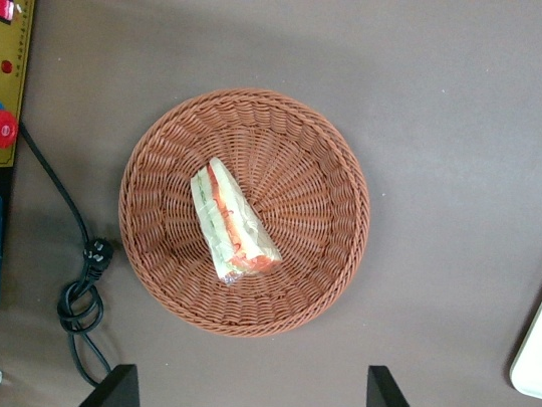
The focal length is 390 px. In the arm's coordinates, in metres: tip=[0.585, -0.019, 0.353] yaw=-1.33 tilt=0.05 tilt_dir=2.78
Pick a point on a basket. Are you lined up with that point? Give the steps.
Basket: pixel (304, 201)
Going straight down, the gripper lands at: (281, 231)
Error right in the picture ~ 0.030 m
Error up in the picture ~ 0.038 m
Picture right, in the arm's axes = (cos(yaw), sin(yaw)) = (cos(-1.33), sin(-1.33)) = (0.238, -0.971)
Picture up, in the arm's axes = (-sin(yaw), cos(yaw)) = (0.971, 0.238)
Move = error right * picture right + error up * picture up = 0.030 * (0.238, -0.971) + 0.038 * (0.971, 0.238) = (0.044, -0.020) m
New position = tip + move = (0.585, -0.019) + (0.044, -0.020) = (0.629, -0.039) m
Length of the move = sqrt(0.044**2 + (-0.020)**2) = 0.048 m
Lined up (within 0.02 m)? 0.048 >= 0.02, so no
